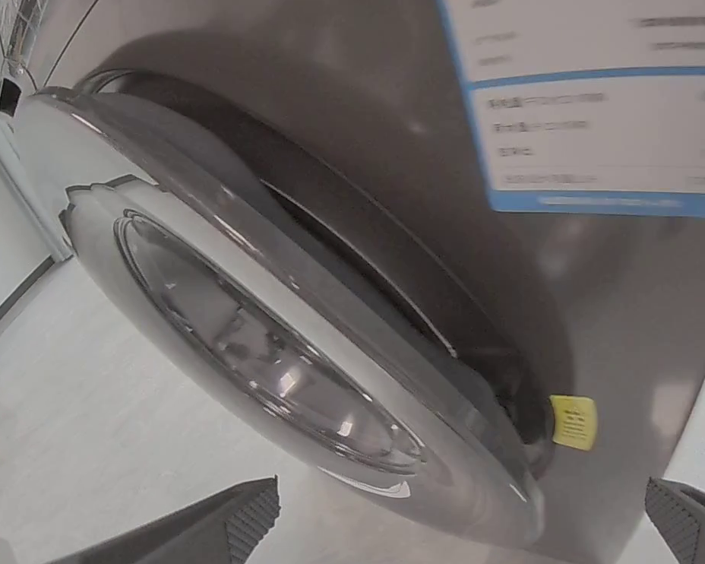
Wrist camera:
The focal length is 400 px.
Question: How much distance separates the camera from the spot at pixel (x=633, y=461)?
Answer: 6.3 inches.

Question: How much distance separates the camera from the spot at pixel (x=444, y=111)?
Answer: 3.7 inches.

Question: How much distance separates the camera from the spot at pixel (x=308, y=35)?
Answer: 3.9 inches.

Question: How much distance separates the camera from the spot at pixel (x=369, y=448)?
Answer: 14.8 inches.

